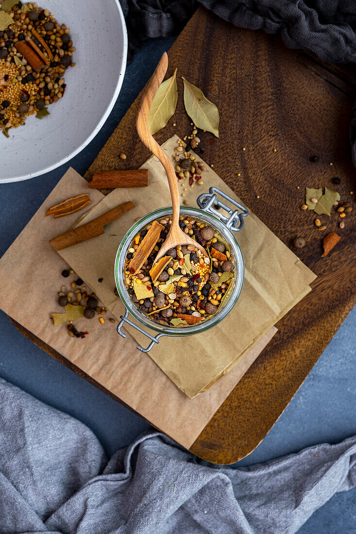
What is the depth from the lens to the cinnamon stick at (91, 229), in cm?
83.9
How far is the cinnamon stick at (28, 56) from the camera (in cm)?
85.6
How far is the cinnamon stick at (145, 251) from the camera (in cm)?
81.7
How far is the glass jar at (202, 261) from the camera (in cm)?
81.8
